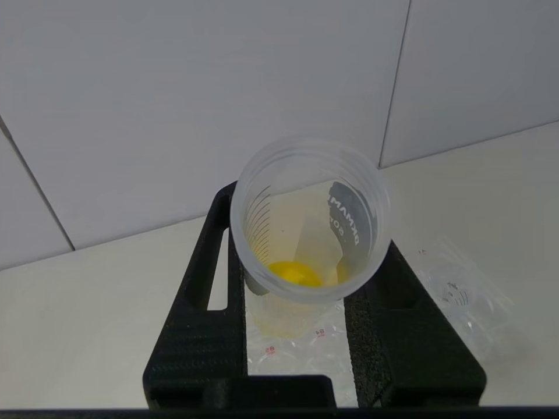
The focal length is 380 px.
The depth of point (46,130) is 33 cm.
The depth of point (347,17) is 37 cm.
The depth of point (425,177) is 51 cm.
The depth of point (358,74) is 41 cm.
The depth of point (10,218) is 37 cm.
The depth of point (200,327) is 7 cm.
